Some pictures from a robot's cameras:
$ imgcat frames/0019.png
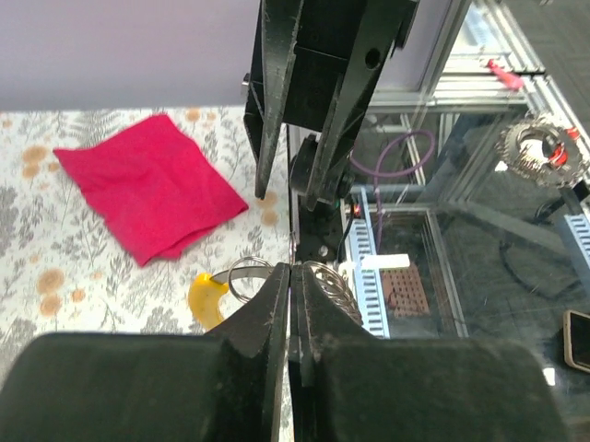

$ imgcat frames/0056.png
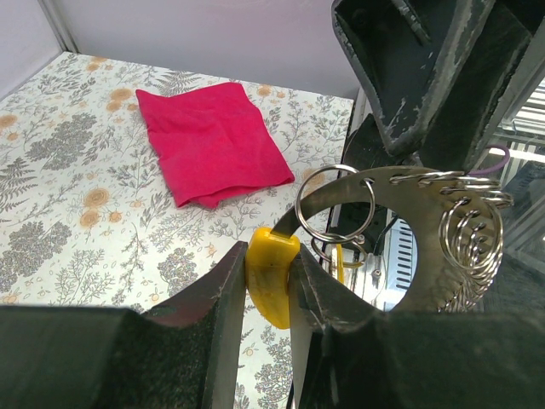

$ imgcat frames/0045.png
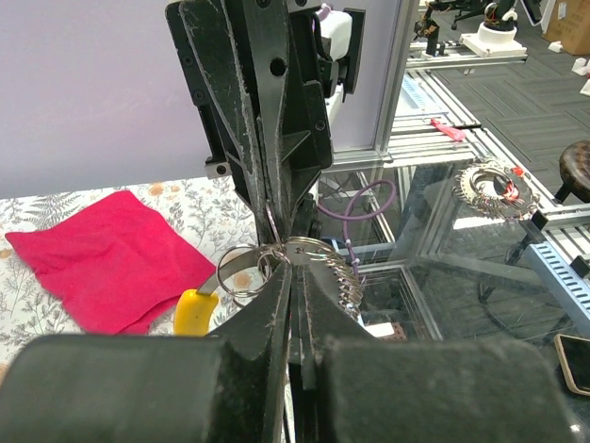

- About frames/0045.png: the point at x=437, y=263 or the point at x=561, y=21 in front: The point at x=437, y=263.
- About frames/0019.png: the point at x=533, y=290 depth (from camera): 54.0 cm.
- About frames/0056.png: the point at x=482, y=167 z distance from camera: 60.7 cm.
